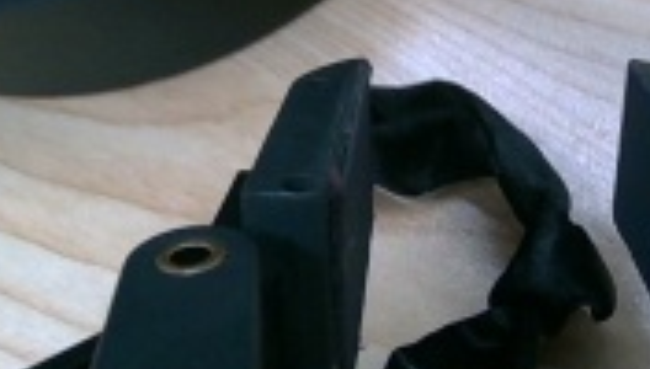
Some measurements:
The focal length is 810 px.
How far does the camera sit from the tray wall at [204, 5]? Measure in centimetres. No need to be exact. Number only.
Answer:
13
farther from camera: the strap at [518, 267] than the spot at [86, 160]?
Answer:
no
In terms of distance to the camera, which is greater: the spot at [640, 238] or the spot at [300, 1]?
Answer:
spot at [300, 1]
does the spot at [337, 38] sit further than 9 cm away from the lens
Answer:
yes
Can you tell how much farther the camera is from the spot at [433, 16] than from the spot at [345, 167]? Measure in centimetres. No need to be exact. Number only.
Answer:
6
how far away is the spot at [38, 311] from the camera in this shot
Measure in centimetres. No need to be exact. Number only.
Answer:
14
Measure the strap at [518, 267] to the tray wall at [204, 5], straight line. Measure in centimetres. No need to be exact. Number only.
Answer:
7
